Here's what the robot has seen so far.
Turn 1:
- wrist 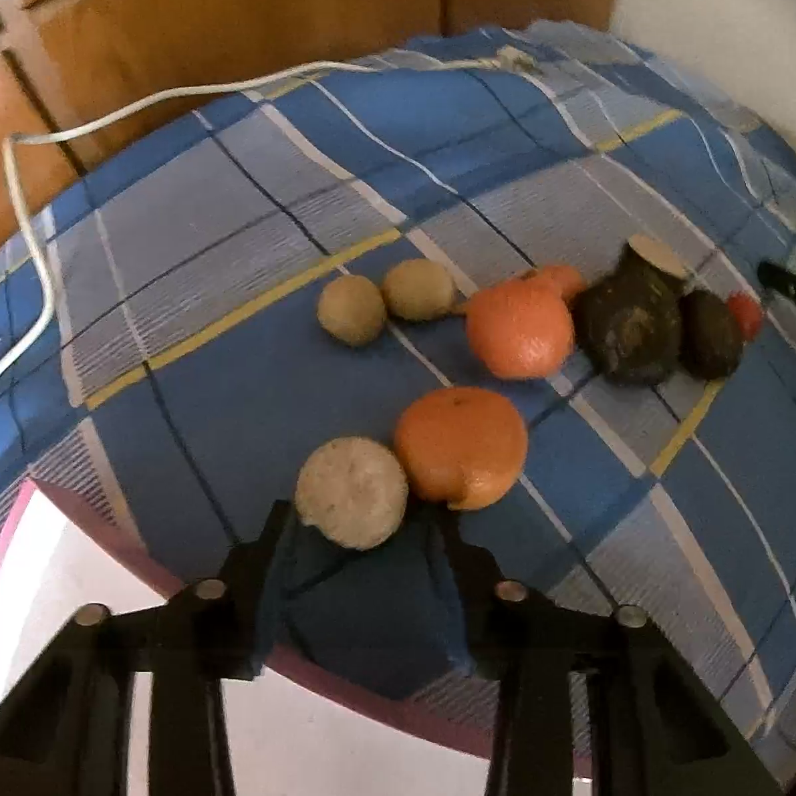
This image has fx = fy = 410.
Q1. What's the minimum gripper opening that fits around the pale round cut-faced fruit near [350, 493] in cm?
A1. approximately 3.3 centimetres

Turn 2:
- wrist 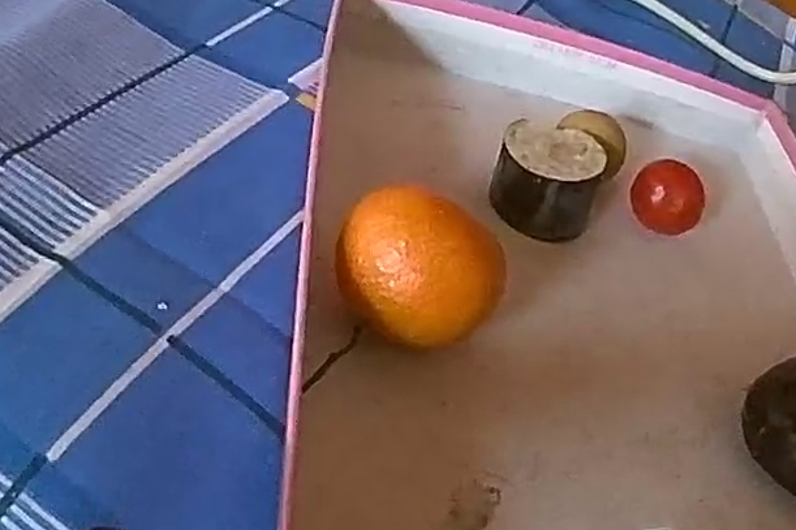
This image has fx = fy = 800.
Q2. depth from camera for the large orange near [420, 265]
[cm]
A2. approximately 17.2 centimetres

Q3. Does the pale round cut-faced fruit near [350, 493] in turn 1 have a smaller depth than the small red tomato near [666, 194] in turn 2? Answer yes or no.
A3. yes

